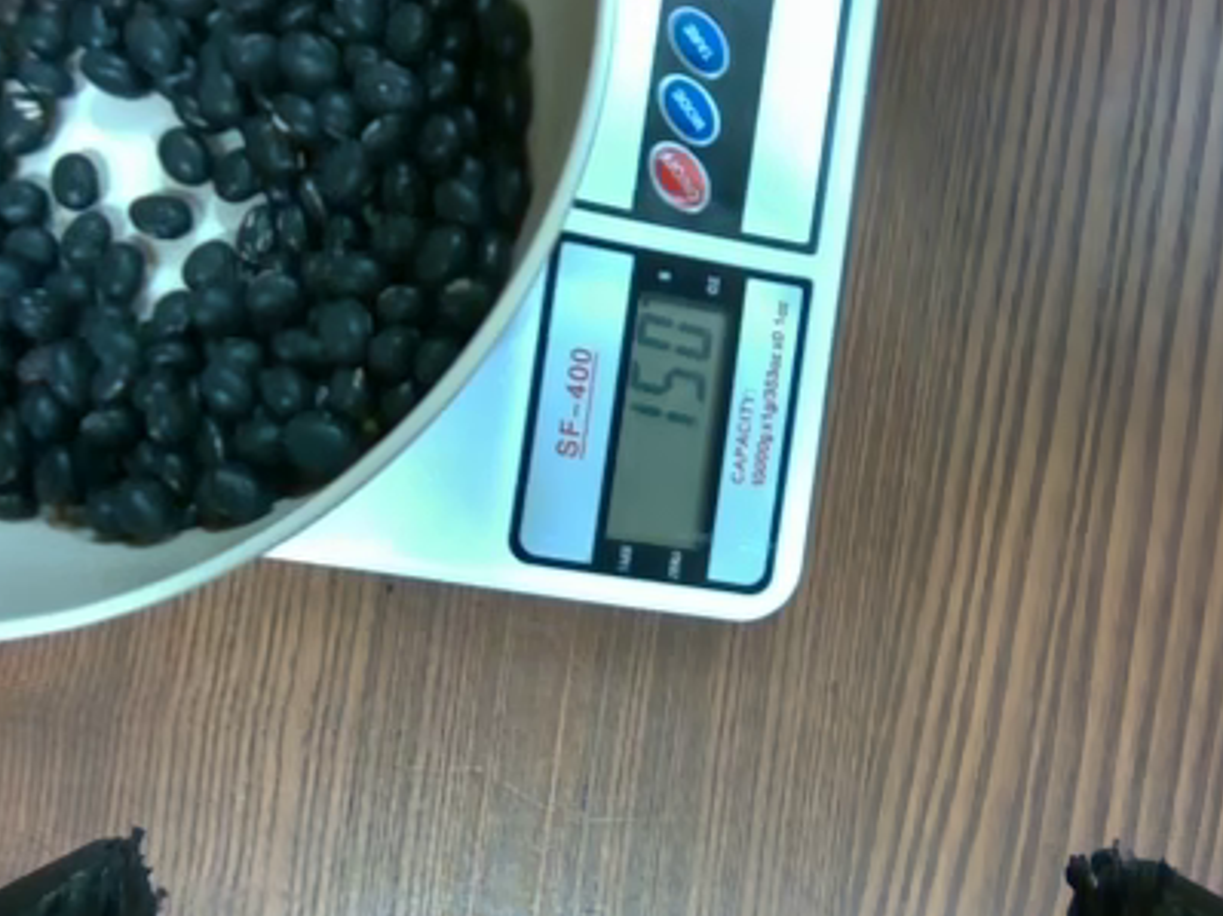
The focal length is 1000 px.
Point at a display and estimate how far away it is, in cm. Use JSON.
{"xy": [675, 387], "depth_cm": 20.5}
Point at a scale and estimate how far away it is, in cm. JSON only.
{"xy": [608, 479], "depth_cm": 20.3}
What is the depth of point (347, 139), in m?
0.172
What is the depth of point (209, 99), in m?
0.171
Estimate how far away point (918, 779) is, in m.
0.224
